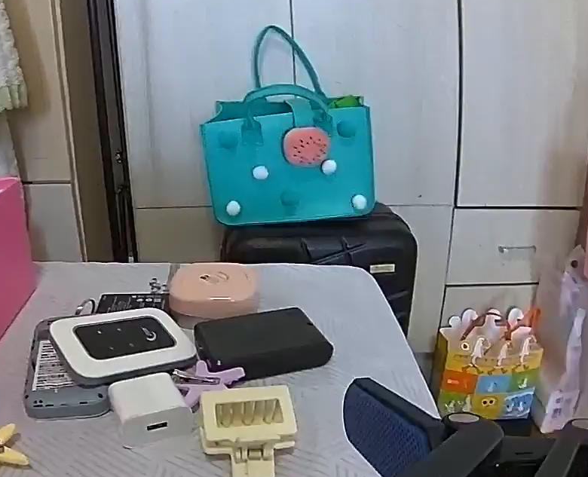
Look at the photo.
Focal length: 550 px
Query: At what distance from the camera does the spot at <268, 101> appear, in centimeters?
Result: 101.8
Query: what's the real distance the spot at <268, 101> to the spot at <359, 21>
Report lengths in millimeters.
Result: 266
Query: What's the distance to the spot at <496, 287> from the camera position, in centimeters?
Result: 134.1
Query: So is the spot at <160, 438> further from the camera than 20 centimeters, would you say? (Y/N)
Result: Y
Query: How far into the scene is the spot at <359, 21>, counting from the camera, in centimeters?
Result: 107.3
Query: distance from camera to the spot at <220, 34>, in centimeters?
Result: 106.1
